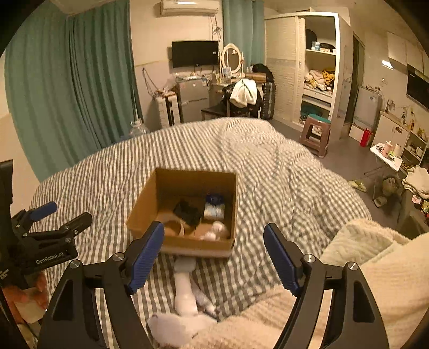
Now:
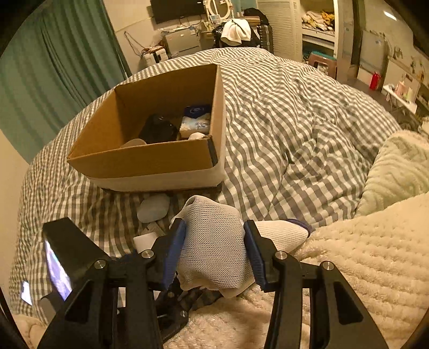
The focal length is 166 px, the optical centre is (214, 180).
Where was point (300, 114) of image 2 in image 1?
[285, 205]
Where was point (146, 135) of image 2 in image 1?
[179, 214]
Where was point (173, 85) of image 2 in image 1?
[202, 179]
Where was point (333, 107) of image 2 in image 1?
[311, 197]
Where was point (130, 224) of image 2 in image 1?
[167, 272]
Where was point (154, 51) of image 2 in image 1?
[167, 97]
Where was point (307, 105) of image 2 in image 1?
[293, 194]
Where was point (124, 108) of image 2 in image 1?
[159, 184]
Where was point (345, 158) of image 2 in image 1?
[309, 241]
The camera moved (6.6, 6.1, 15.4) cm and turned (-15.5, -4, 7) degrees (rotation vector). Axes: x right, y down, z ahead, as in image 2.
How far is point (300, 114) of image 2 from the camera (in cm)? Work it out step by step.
Same point in image 1: (285, 205)
Lens distortion: too large to triangulate
Depth ≈ 30.0 cm
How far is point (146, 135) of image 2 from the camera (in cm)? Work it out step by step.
Same point in image 1: (179, 214)
Lens distortion: too large to triangulate
Depth ≈ 27.6 cm
